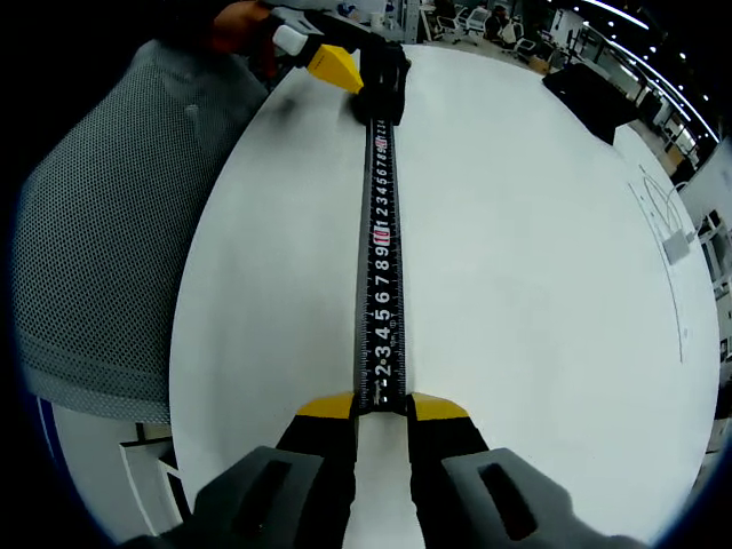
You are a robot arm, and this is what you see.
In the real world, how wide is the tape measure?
2.5 centimetres.
